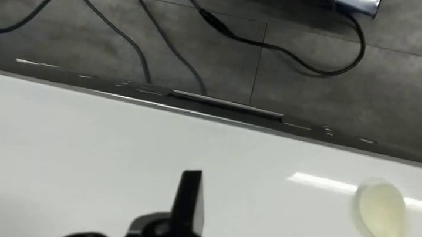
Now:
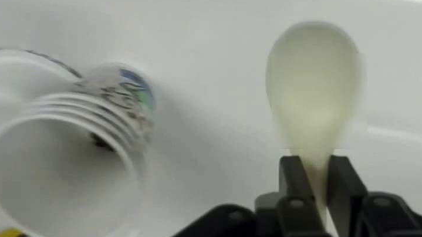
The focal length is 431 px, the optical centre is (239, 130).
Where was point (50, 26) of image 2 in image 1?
out of view
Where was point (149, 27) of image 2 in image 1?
[91, 222]
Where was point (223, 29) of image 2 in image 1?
hidden
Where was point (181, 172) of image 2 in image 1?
out of view
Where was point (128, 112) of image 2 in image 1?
out of view
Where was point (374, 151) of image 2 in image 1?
out of view
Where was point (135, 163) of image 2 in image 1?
out of view
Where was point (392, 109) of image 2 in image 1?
out of view
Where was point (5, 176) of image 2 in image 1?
out of view
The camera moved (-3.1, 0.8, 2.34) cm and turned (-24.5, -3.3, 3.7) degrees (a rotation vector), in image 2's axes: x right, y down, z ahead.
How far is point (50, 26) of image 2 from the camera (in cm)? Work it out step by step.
Same point in image 1: out of view, so can't triangulate
Estimated depth ≈ 35.4 cm
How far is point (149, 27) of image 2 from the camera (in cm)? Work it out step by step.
Same point in image 1: (91, 222)
Lens distortion: small
Corrected for the turn = (91, 222) rotated by (24.5, 3.3, -3.7) degrees = (119, 43)
Disparity in x = 119 − 149 = -30 px
Pixels from centre = 119 − 239 = -120 px
Depth = (focal length × move right − pixels from centre × move ahead) ÷ disparity = (431 × (-3.1) − (-120) × 2.34) ÷ (-30) = (-1336.1 − (-280.8)) ÷ (-30) = -1055.3 ÷ (-30) = 35.2 cm
